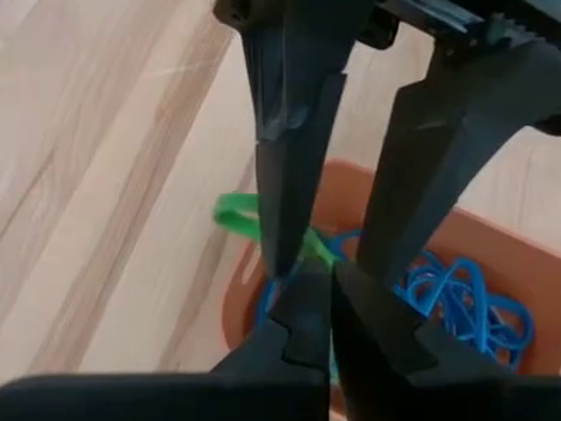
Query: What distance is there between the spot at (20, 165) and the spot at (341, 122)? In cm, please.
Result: 19.5 cm
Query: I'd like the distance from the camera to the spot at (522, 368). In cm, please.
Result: 22.8 cm
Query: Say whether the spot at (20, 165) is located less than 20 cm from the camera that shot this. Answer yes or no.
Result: no
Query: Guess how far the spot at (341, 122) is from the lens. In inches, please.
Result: 11.4 in
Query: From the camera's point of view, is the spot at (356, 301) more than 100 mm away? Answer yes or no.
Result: no
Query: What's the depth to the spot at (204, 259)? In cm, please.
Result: 25.4 cm
